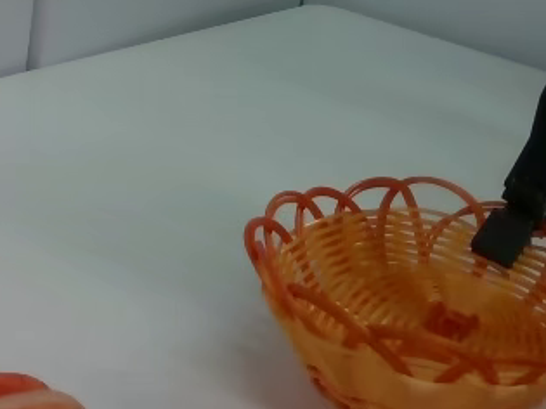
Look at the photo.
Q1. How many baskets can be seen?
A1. There is one basket in view.

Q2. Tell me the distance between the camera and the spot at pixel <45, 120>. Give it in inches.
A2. about 22.1 inches

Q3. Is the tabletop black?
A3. No, it's white.

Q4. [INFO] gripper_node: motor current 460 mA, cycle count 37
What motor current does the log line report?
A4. The log line reports a motor current of 460 mA.

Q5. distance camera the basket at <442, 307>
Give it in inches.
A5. about 16.5 inches

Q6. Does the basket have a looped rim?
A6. Yes, it does.

